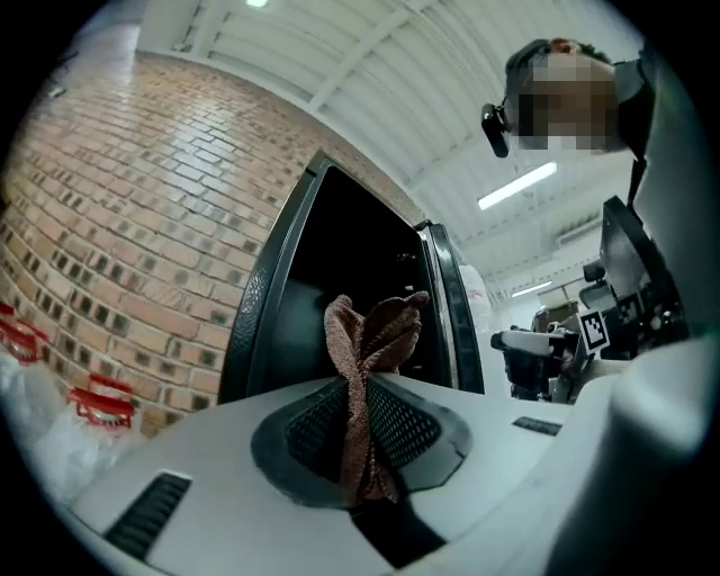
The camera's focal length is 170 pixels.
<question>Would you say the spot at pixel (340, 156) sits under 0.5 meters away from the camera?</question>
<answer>No</answer>
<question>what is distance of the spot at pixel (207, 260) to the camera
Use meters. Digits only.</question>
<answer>0.392</answer>
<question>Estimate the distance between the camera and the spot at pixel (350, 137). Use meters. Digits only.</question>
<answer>1.364</answer>
